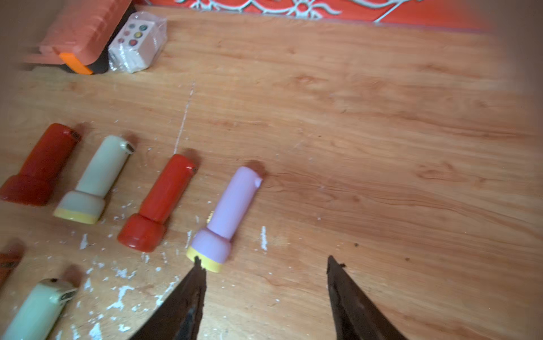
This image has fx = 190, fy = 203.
The z-distance from the camera to the lilac flashlight at [232, 206] is 24 cm.
To be in line with the lilac flashlight at [232, 206], the fingertips should slide 4 cm left.
